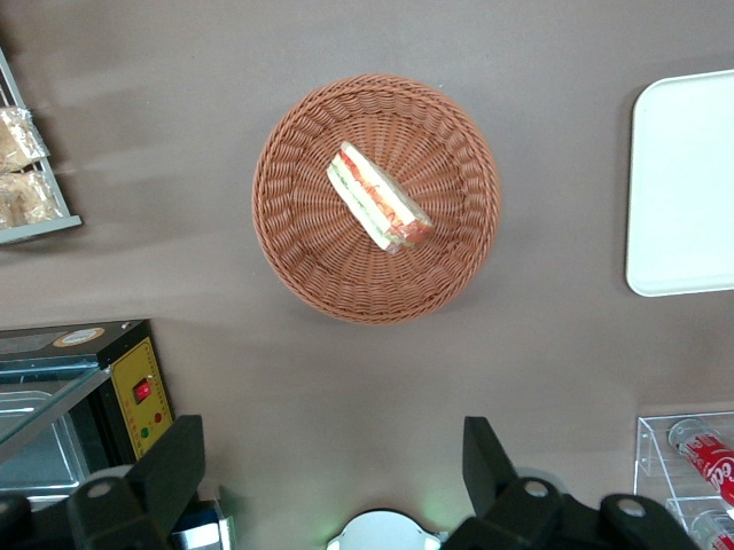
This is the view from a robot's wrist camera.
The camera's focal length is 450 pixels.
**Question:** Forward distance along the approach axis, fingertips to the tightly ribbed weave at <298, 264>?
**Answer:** About 16.5 inches along the axis.

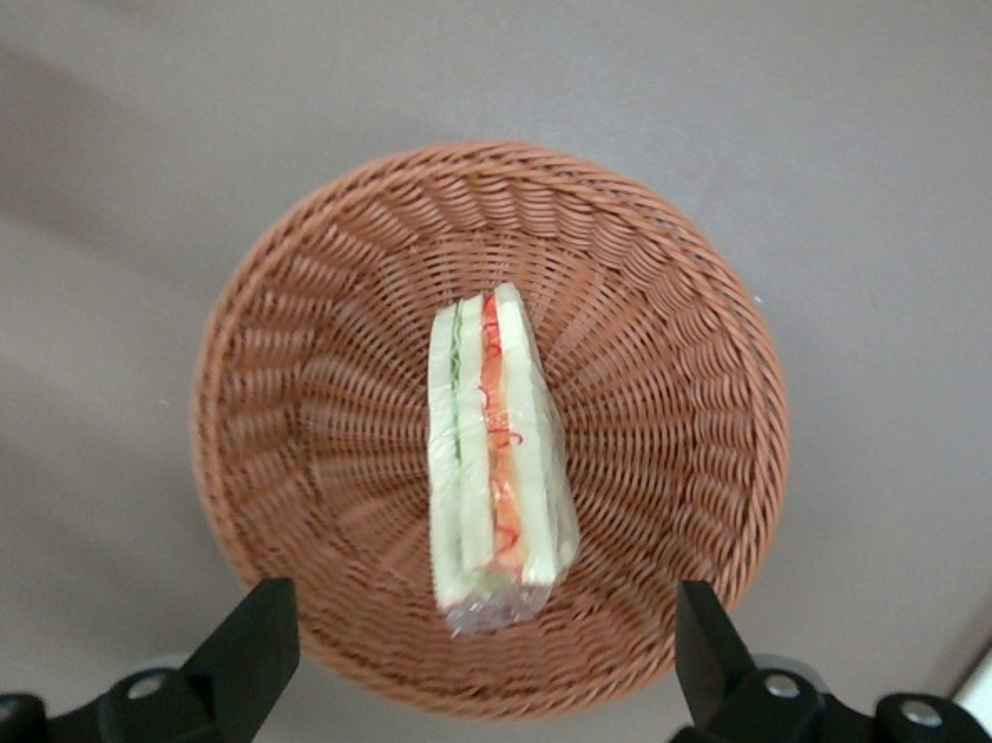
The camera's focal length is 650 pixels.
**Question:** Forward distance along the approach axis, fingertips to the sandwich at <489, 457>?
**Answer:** About 4.2 inches along the axis.

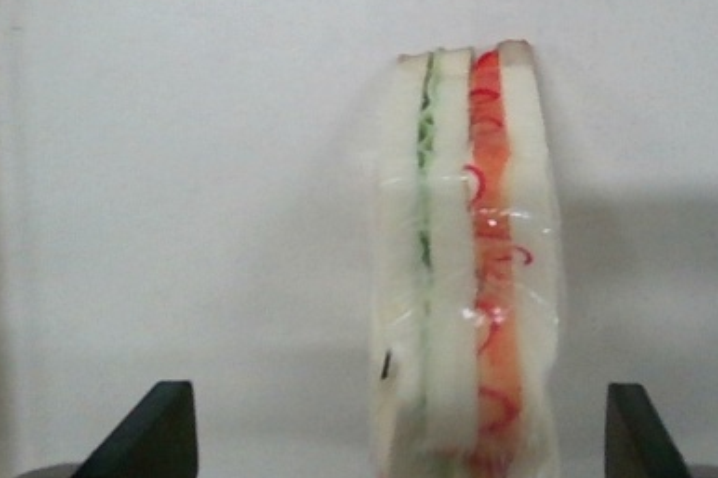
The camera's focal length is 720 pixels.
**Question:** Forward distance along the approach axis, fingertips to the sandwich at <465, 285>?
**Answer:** About 1.0 inches along the axis.

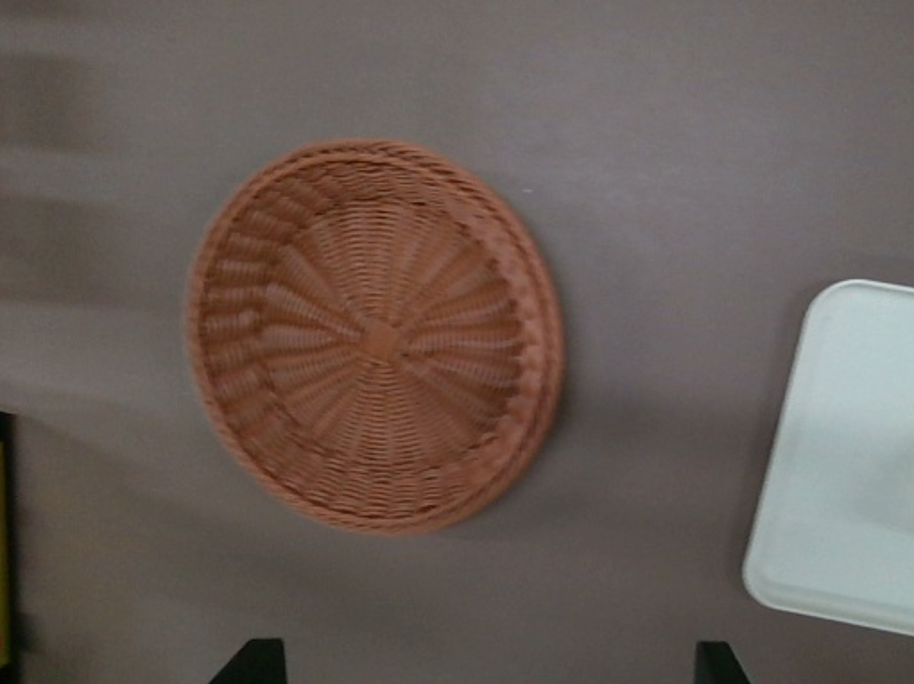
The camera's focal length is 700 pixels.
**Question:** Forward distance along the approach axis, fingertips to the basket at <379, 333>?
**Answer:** About 15.8 inches along the axis.

